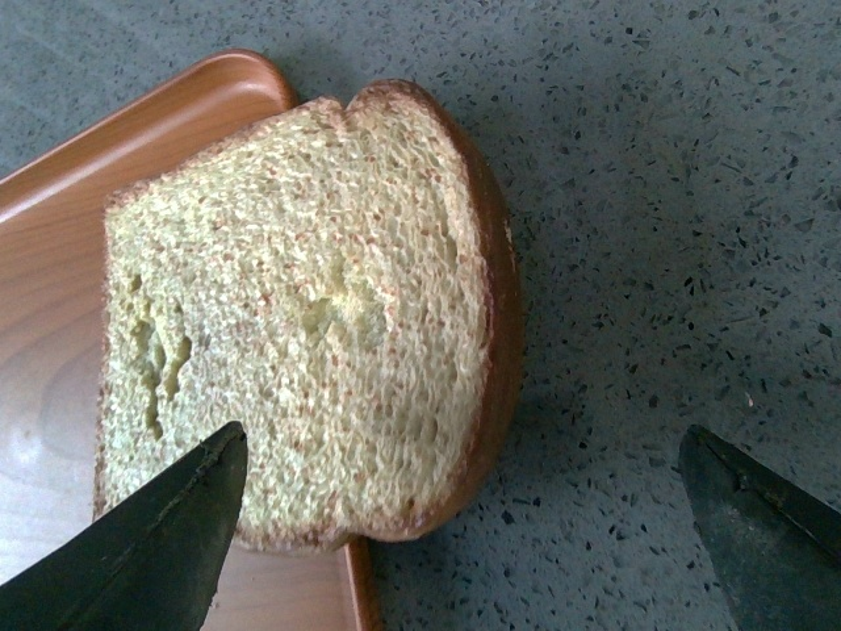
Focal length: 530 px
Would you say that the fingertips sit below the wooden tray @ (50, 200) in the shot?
Yes.
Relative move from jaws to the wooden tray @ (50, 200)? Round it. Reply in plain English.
Travel 17cm to the left, 0cm up and 15cm forward.
